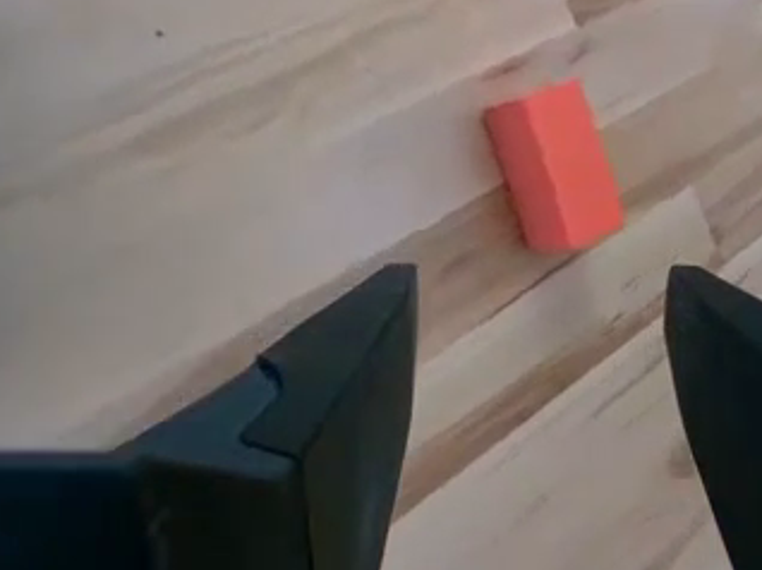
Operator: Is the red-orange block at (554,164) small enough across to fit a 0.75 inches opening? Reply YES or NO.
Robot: NO.
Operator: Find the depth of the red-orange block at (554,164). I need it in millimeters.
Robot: 290 millimeters.
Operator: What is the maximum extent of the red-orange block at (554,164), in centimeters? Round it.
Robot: 6 centimeters.
